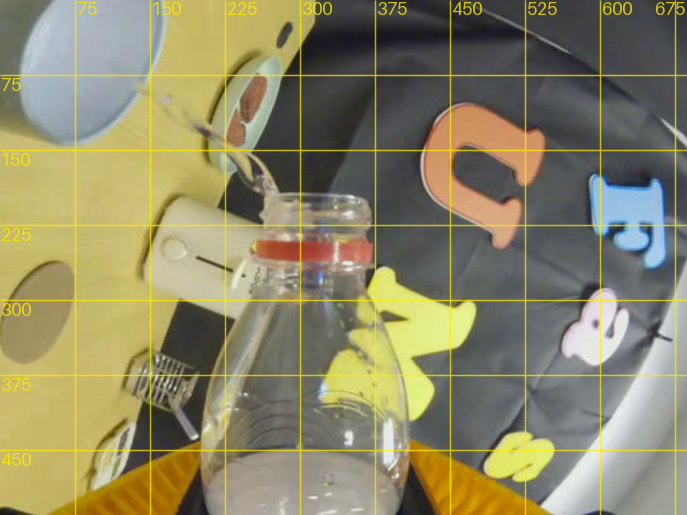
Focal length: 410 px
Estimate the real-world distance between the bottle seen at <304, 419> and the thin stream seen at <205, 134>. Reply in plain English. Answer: I get 47.3cm.
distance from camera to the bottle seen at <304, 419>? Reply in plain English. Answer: The depth is 9.1cm.
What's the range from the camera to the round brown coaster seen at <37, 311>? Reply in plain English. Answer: Close to 26.4cm.
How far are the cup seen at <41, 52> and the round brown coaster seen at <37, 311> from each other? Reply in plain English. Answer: I'd say 27.1cm.
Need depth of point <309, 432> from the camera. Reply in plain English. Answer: Around 9.1cm.
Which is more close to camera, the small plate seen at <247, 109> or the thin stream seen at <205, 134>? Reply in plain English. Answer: The thin stream is nearer.
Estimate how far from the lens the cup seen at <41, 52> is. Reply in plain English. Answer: Roughly 7.9cm.
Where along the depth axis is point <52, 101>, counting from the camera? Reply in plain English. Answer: Depth: 9.7cm.
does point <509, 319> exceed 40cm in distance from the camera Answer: yes
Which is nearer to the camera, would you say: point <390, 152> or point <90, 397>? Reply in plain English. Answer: I'd say point <90, 397>.
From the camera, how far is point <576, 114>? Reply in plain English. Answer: The depth is 87.7cm.
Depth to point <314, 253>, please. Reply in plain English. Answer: About 9.7cm.
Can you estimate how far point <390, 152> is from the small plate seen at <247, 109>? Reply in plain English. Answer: Close to 36.1cm.
